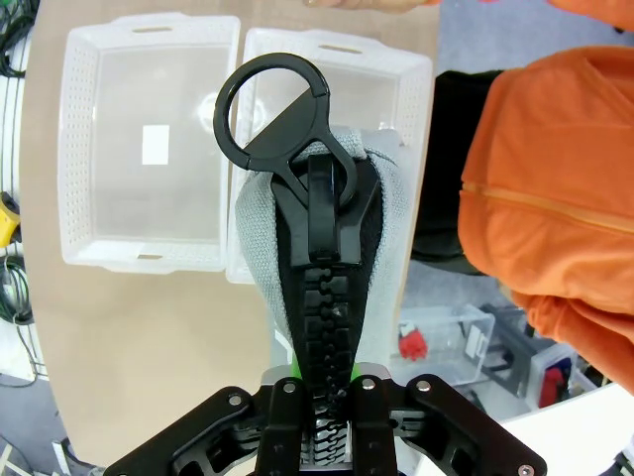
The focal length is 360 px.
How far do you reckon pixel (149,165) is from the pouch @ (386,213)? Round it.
The straight-line distance between pixel (149,165) and the pouch @ (386,213) is 41 centimetres.
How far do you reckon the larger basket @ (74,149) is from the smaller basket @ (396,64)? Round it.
The straight-line distance between the larger basket @ (74,149) and the smaller basket @ (396,64) is 41 centimetres.
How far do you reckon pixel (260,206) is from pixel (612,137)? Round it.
The straight-line distance between pixel (260,206) and pixel (612,137) is 42 centimetres.
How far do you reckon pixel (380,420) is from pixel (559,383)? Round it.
The straight-line distance between pixel (380,420) and pixel (559,383) is 155 centimetres.
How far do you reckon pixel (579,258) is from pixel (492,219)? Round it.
The straight-line distance between pixel (579,258) and pixel (492,219) is 15 centimetres.
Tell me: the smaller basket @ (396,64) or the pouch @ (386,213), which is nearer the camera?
Of the smaller basket @ (396,64) and the pouch @ (386,213), the lower depth value goes to the pouch.
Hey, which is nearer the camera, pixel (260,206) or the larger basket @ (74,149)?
Between pixel (260,206) and the larger basket @ (74,149), the one that comes first in depth is pixel (260,206).
